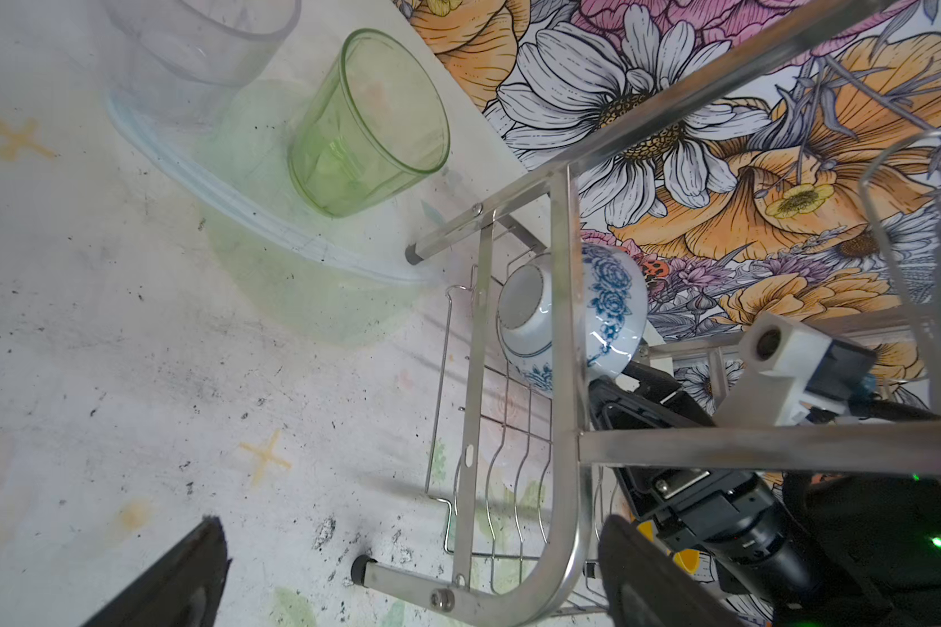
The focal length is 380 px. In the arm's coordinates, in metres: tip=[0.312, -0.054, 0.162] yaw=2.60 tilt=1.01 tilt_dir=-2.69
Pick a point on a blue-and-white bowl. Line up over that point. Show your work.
Blue-and-white bowl: at (614, 279)
Where the gripper would land: (223, 502)
Offset right in the picture ≈ 0.179 m
Offset up in the picture ≈ 0.122 m
Picture right, in the arm's axes = (cos(yaw), sin(yaw)) = (cos(2.60), sin(2.60)) = (-0.857, 0.516)
Picture up, in the arm's axes = (-sin(yaw), cos(yaw)) = (-0.516, -0.857)
Move = offset right × picture right + offset up × picture up = 0.179 × (-0.857, 0.516) + 0.122 × (-0.516, -0.857) = (-0.216, -0.012) m
New position = tip + move = (0.312, -0.054) + (-0.216, -0.012) = (0.096, -0.066) m
Distance to move = √((-0.216)² + (-0.012)²) = 0.216 m
Lined up before moving (within 0.02 m)? 0.216 ≥ 0.02, so no
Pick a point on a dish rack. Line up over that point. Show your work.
Dish rack: at (865, 446)
Where the gripper would land: (223, 502)
Offset right in the picture ≈ 0.092 m
Offset up in the picture ≈ 0.020 m
Picture right, in the arm's axes = (cos(yaw), sin(yaw)) = (cos(2.60), sin(2.60)) = (-0.857, 0.516)
Picture up, in the arm's axes = (-sin(yaw), cos(yaw)) = (-0.516, -0.857)
Move = offset right × picture right + offset up × picture up = 0.092 × (-0.857, 0.516) + 0.020 × (-0.516, -0.857) = (-0.089, 0.030) m
New position = tip + move = (0.312, -0.054) + (-0.089, 0.030) = (0.223, -0.024) m
Distance to move = √((-0.089)² + 0.030²) = 0.094 m
Lined up before moving (within 0.02 m)? 0.094 ≥ 0.02, so no
